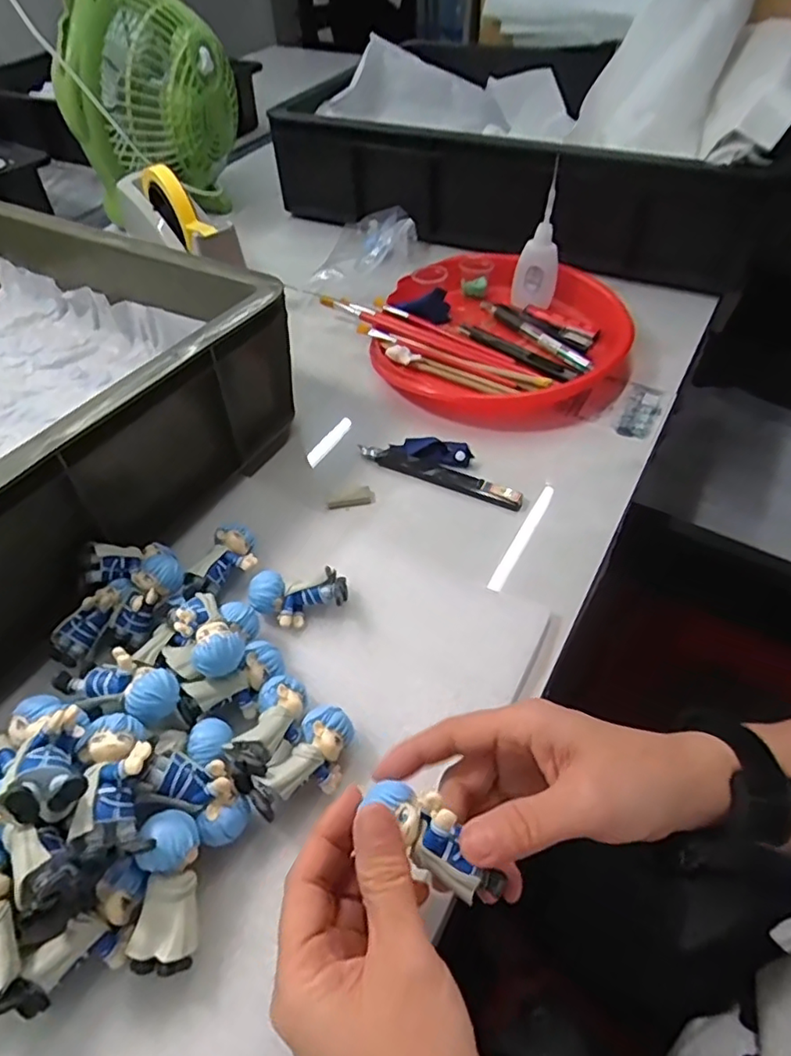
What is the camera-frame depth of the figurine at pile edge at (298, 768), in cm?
30.6
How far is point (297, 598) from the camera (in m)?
0.362
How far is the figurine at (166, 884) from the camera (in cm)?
25.8
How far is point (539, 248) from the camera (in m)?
0.565
